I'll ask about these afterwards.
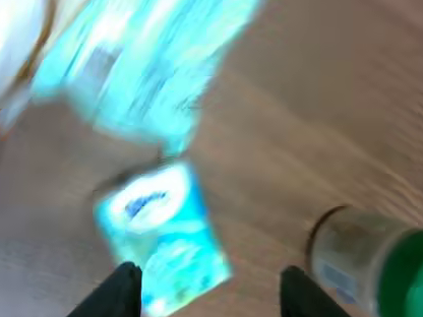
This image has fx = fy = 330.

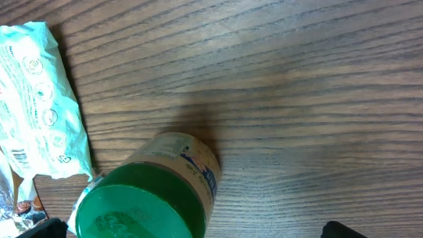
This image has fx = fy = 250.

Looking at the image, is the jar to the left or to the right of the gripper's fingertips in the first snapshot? Right
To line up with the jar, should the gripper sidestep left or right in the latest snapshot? Left
